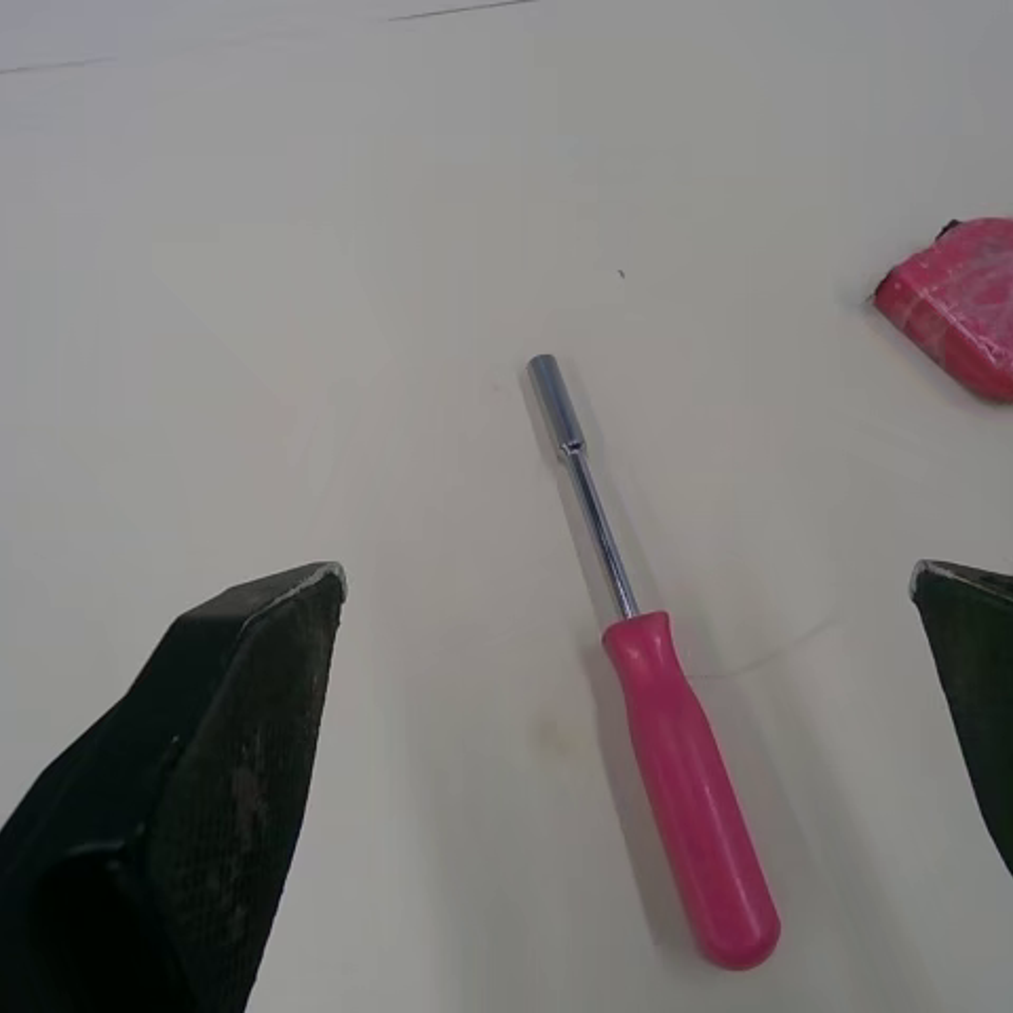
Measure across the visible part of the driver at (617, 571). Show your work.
Actual size: about 17.8 cm
Endpoints: (545, 355), (749, 968)
Apparent size = sqrt((749 - 545)^2 + (968 - 355)^2) = 646 px
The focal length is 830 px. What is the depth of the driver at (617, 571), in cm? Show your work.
Distance = focal length * actual size / apparent size = 830 * 17.8 / 646 = 22.9 cm
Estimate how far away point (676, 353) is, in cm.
27.3
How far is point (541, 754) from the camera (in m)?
0.222
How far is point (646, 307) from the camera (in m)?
0.280
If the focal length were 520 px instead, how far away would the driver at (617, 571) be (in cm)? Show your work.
Distance = focal length * actual size / apparent size = 520 * 17.8 / 646 = 14.3 cm
